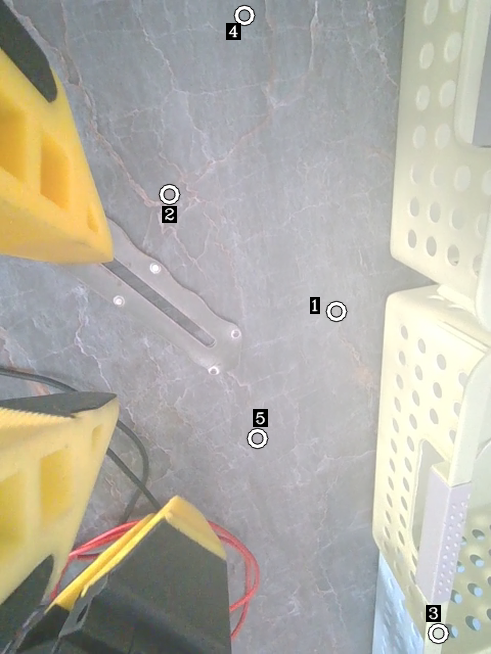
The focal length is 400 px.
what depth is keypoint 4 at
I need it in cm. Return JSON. {"result_cm": 15.8}
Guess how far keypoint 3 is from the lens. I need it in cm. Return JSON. {"result_cm": 20.7}
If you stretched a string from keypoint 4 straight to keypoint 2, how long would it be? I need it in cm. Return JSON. {"result_cm": 7.6}
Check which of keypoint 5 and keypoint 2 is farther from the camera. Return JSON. {"result": "keypoint 5"}
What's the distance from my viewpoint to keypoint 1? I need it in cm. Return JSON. {"result_cm": 21.9}
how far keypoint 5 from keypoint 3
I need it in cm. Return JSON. {"result_cm": 13.4}
